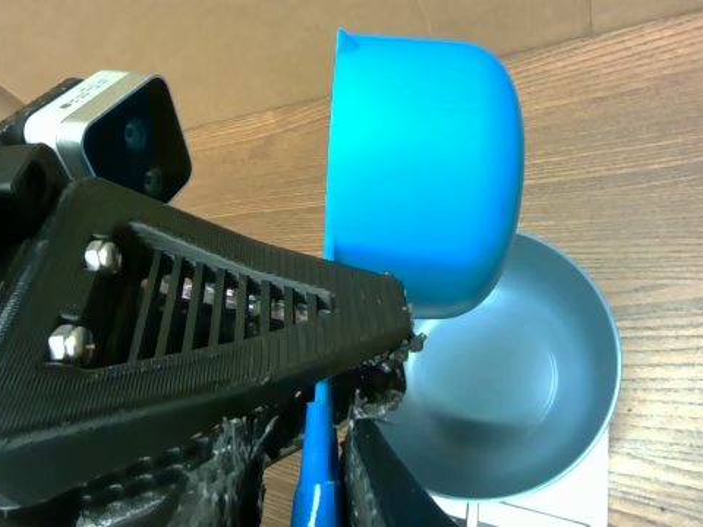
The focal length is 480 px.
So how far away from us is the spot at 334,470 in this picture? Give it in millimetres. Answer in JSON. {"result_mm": 78}
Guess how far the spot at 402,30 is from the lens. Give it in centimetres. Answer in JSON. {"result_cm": 49.9}
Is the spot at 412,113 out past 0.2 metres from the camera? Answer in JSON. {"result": false}
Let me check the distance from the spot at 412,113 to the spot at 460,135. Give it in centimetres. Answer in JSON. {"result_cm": 1.2}
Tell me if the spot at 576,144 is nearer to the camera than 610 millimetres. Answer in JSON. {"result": true}
